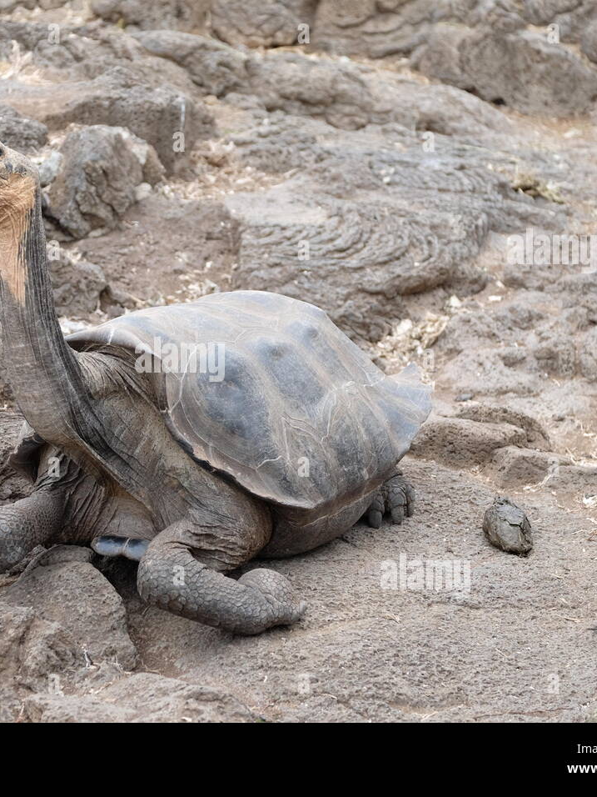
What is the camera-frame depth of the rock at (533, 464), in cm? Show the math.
Opposite edges: (489, 463), (569, 463)
Real size parallel to the image plane: about 36.8 cm
Size in the image = 569 - 489 = 80 px
Focal length: about 1180 px
Depth = focal length * real size / size in the image = 1180 * 36.8 / 80 = 542.8 cm
